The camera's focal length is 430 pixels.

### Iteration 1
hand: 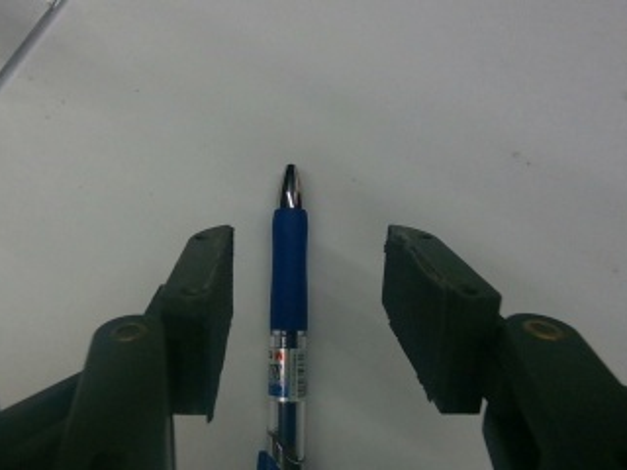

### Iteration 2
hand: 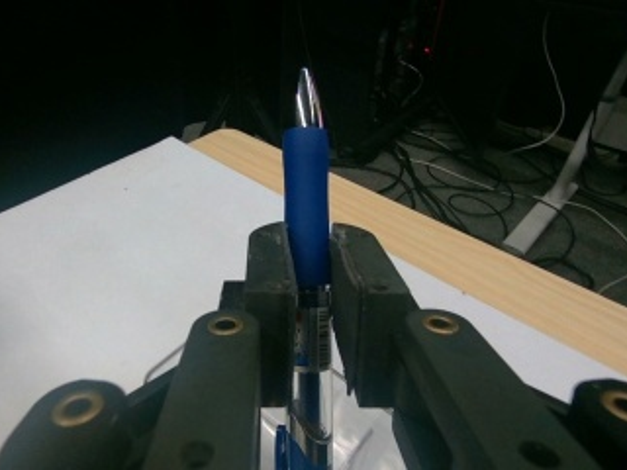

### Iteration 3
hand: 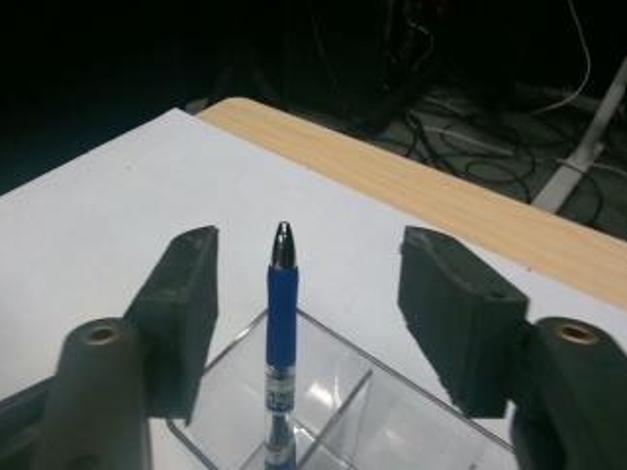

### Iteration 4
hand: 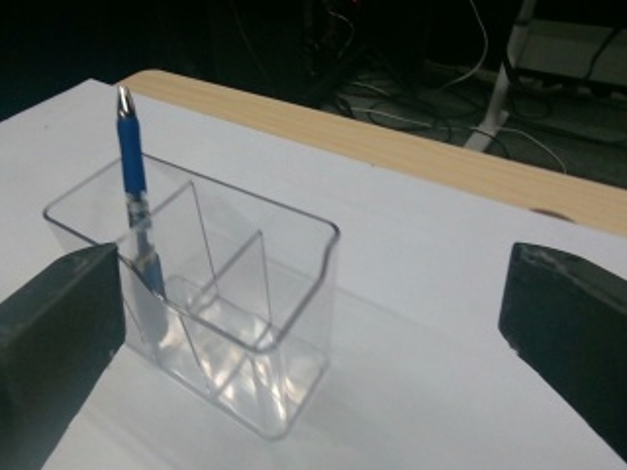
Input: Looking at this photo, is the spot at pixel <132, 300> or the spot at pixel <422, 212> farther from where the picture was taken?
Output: the spot at pixel <422, 212>
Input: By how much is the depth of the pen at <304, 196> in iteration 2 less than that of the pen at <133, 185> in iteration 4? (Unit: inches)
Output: 4.4 inches
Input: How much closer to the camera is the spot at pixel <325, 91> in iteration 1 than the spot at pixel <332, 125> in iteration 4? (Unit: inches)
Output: 12.6 inches
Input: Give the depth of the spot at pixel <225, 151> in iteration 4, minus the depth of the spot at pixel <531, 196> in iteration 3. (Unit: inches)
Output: -39.2 inches
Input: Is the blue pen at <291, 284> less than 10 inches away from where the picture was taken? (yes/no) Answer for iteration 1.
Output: yes
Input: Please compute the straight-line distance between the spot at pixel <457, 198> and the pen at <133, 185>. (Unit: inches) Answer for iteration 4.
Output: 9.7 inches
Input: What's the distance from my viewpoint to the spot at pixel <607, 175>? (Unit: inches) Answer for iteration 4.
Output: 56.6 inches
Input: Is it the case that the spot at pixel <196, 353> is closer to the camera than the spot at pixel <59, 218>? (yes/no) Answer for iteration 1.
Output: yes
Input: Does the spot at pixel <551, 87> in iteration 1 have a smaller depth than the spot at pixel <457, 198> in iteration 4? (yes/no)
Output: yes
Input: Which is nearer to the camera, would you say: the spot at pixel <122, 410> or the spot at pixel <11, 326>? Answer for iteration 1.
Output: the spot at pixel <122, 410>
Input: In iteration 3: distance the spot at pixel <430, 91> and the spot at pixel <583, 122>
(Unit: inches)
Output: 23.1 inches
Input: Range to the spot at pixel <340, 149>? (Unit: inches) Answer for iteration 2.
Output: 67.9 inches
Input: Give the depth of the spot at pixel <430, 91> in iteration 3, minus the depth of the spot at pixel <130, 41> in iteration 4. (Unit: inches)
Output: 21.7 inches
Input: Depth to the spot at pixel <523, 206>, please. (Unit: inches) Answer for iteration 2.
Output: 61.9 inches
